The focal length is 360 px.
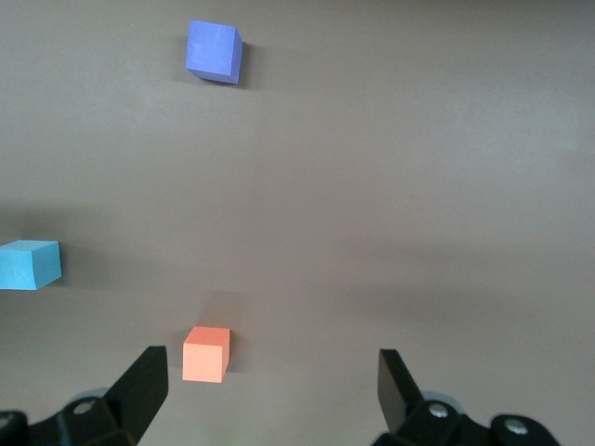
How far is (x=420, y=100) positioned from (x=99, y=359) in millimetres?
673

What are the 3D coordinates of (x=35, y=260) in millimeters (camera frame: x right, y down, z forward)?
(-389, 53, 525)

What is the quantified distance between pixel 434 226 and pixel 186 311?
428 millimetres

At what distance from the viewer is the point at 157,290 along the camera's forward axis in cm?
58.9

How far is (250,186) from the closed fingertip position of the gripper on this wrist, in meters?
0.41

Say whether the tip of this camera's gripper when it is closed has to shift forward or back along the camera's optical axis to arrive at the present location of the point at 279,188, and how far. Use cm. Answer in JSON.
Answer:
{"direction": "forward", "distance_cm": 39.4}

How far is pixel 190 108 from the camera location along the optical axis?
1.751ft

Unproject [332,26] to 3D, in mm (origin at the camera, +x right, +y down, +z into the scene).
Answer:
(47, -285, 514)

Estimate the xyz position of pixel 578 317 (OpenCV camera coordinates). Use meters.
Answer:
(0.469, 0.156, 0.600)

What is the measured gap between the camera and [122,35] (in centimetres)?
51.4

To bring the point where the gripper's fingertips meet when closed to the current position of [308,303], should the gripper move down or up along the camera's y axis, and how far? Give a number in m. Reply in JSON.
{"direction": "down", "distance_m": 0.070}

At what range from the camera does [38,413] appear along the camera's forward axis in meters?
0.63

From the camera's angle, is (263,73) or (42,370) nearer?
(263,73)

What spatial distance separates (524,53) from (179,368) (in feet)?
2.43

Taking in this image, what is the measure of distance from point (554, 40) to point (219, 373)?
2.313 feet

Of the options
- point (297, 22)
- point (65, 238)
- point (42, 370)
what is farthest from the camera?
point (42, 370)

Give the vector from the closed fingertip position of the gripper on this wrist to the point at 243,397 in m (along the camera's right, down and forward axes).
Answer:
(-0.089, 0.243, 0.464)

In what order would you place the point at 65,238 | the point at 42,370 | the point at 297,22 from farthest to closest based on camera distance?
the point at 42,370 → the point at 65,238 → the point at 297,22

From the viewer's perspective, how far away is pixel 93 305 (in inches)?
23.36

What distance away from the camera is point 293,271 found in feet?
1.91

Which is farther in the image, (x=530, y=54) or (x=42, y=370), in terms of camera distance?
(x=42, y=370)

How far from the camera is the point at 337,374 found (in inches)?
24.37

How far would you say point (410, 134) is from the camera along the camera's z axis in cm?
54.3

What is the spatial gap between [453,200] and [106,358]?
0.63 meters

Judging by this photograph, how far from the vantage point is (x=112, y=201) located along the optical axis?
1.837ft

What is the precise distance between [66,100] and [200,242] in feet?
0.94

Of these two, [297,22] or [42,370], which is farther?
[42,370]
